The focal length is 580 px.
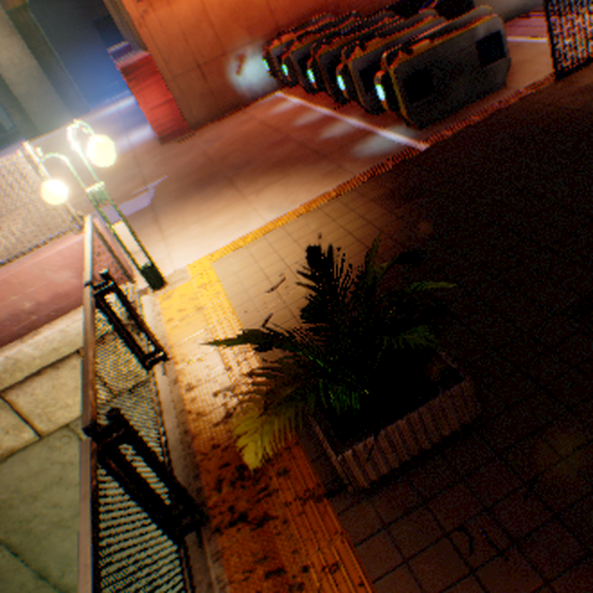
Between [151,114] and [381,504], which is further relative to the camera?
[151,114]

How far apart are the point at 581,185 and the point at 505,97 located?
3.57 meters

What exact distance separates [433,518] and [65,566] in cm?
877

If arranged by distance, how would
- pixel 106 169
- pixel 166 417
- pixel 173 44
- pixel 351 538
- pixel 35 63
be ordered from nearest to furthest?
pixel 351 538 < pixel 166 417 < pixel 173 44 < pixel 106 169 < pixel 35 63

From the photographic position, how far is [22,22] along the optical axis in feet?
84.4

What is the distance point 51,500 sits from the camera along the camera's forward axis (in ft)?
31.3

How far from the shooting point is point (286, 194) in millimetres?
9240

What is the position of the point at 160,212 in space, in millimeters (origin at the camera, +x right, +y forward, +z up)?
(-2435, 11087, 1517)

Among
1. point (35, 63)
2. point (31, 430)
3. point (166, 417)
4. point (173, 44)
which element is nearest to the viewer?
point (166, 417)

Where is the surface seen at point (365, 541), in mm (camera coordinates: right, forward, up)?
(454, 3566, -1567)

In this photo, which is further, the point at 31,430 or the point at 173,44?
the point at 173,44

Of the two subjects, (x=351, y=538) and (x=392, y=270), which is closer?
(x=351, y=538)

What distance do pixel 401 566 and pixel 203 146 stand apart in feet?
40.2

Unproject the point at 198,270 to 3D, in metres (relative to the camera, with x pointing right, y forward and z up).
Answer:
(-1.30, 8.15, 0.34)

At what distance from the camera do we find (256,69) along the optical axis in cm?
1570

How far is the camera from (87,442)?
3665mm

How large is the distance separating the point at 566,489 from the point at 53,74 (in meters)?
28.4

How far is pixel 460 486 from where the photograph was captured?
3588 mm

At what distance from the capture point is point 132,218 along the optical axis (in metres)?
11.5

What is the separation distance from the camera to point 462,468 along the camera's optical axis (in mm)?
3693

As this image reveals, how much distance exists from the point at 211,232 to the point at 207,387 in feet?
13.0

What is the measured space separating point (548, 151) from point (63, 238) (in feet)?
21.1

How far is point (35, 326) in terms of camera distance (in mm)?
8559
